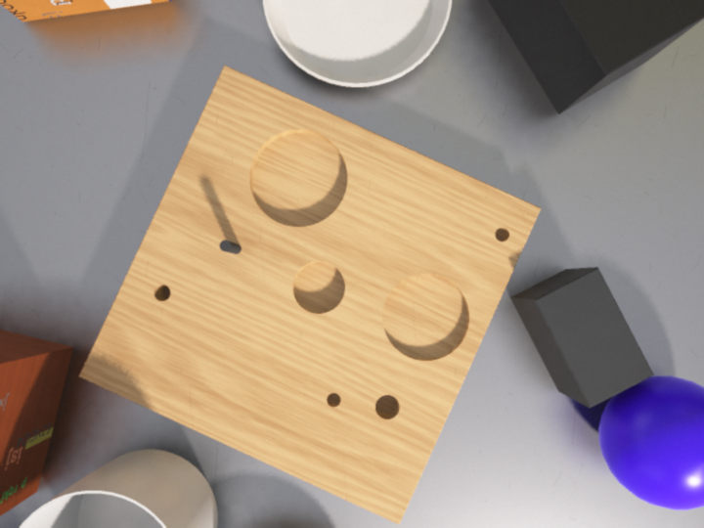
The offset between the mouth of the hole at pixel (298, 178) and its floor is 0.008 metres.
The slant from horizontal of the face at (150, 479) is 89 deg.
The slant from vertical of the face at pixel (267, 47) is 90 deg.
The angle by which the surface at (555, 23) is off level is 90 deg.
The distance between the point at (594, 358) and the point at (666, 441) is 0.049 metres.
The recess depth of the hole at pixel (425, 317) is 0.006 metres.
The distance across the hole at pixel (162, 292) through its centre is 0.009 metres.
